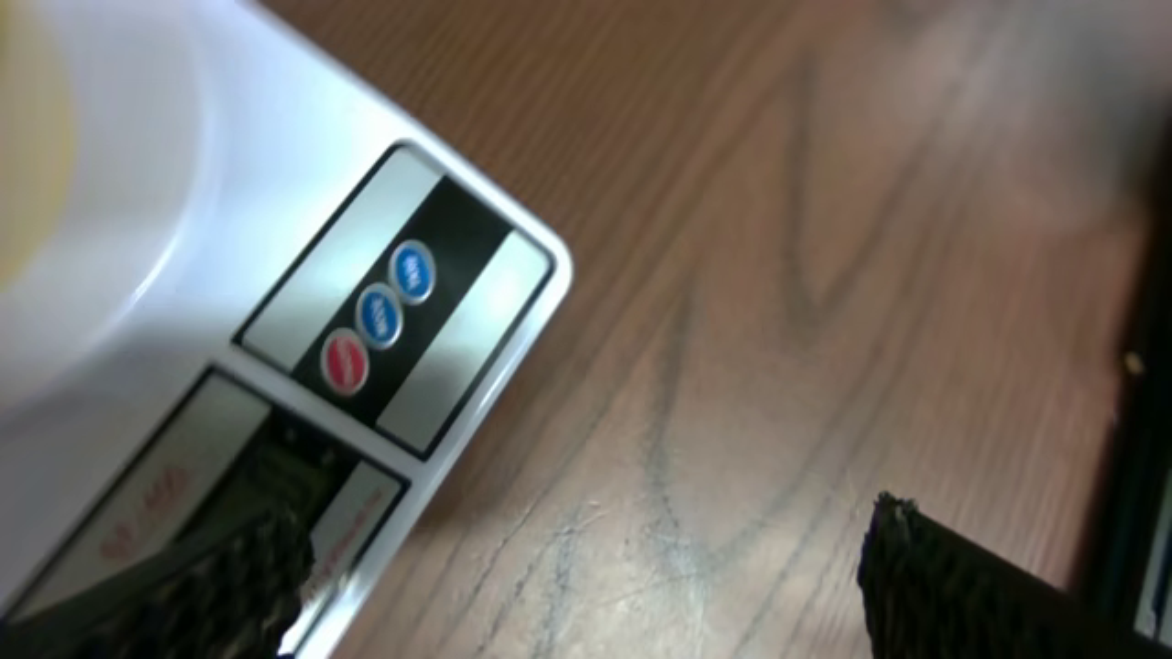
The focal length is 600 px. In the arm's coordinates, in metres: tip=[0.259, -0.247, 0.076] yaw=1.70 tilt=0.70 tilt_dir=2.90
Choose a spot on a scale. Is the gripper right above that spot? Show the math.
Scale: at (279, 302)
Where the gripper would land: (502, 495)
Error right in the picture ≈ -0.060 m
Error up in the picture ≈ 0.048 m
Picture right, in the arm's axes = (cos(yaw), sin(yaw)) = (cos(1.70), sin(1.70)) = (-0.129, 0.992)
Picture up, in the arm's axes = (-sin(yaw), cos(yaw)) = (-0.992, -0.129)
Move = error right × picture right + error up × picture up = -0.060 × (-0.129, 0.992) + 0.048 × (-0.992, -0.129) = (-0.040, -0.066) m
New position = tip + move = (0.259, -0.247) + (-0.040, -0.066) = (0.219, -0.313) m
Distance to move = √((-0.040)² + (-0.066)²) = 0.077 m
Lined up (within 0.02 m)? 0.077 ≥ 0.02, so no
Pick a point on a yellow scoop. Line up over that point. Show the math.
Yellow scoop: at (33, 81)
Where the gripper would land: (502, 495)
Error right in the picture ≈ -0.106 m
Error up in the picture ≈ 0.086 m
Picture right, in the arm's axes = (cos(yaw), sin(yaw)) = (cos(1.70), sin(1.70)) = (-0.129, 0.992)
Picture up, in the arm's axes = (-sin(yaw), cos(yaw)) = (-0.992, -0.129)
Move = error right × picture right + error up × picture up = -0.106 × (-0.129, 0.992) + 0.086 × (-0.992, -0.129) = (-0.072, -0.116) m
New position = tip + move = (0.259, -0.247) + (-0.072, -0.116) = (0.187, -0.363) m
Distance to move = √((-0.072)² + (-0.116)²) = 0.137 m
Lined up before moving (within 0.02 m)? 0.137 ≥ 0.02, so no
